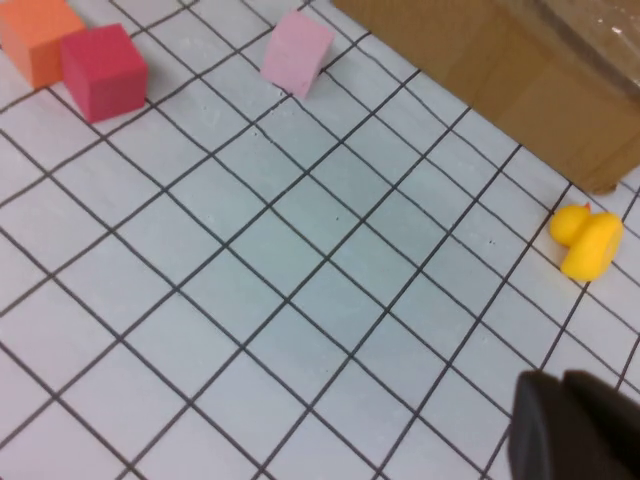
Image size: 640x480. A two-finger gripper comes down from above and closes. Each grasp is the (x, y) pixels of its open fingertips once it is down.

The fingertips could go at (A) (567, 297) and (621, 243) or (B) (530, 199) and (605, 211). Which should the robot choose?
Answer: A

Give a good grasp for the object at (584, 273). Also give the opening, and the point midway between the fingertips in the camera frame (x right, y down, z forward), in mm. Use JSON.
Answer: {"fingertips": [[539, 239], [620, 255]], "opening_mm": 67, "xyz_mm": [184, -4, 427]}

